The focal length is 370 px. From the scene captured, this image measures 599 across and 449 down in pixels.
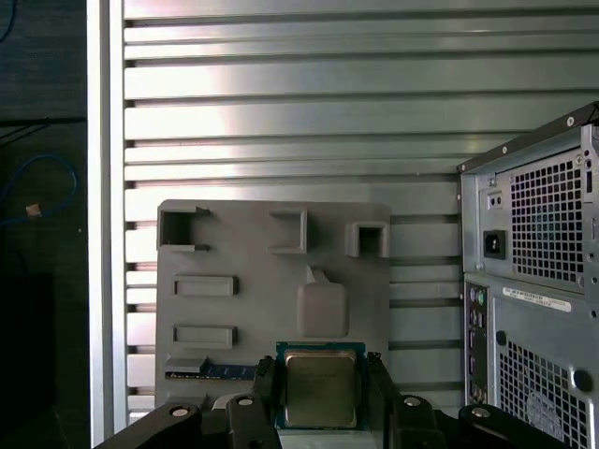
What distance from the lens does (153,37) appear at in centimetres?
36.2

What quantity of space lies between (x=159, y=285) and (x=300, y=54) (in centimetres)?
26.1

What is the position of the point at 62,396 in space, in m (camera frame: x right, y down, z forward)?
(-0.776, 0.546, 1.195)

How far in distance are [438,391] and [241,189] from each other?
0.270m

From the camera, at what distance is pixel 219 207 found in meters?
0.351

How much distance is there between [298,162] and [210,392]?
23.3cm

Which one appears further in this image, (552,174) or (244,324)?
(244,324)

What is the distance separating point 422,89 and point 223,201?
0.220m

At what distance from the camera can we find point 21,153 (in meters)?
1.232

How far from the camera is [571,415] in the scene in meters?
0.205

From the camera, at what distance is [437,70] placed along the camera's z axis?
0.356 m

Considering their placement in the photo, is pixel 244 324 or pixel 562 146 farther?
pixel 244 324

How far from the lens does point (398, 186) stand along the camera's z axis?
355 mm

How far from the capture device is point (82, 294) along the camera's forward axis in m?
1.210

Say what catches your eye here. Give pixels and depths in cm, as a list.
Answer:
- grey holder (243,252): 34.9 cm
- cpu (320,388): 15.1 cm

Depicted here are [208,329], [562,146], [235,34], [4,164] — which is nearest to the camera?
[562,146]

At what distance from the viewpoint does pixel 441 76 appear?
35.6 cm

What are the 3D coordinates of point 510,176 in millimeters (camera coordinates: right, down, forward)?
(165, -41, 287)
